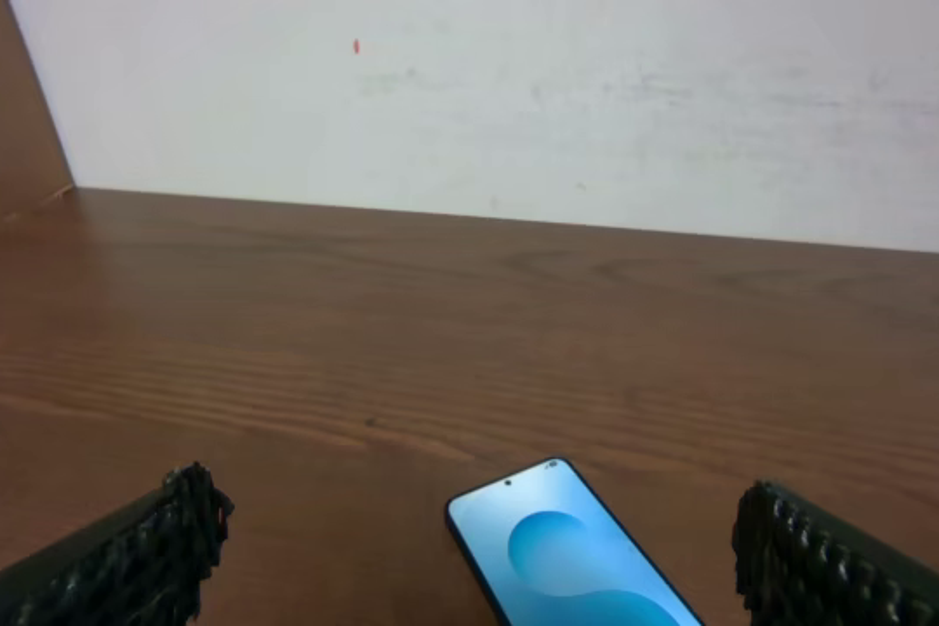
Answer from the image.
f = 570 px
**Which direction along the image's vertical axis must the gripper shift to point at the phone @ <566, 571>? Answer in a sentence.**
Head down to aim at the phone @ <566, 571>.

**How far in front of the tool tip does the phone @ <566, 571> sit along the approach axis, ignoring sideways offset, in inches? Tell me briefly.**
4.2 inches in the pointing direction.

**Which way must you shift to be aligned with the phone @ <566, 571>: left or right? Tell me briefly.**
Right, judging by the image.

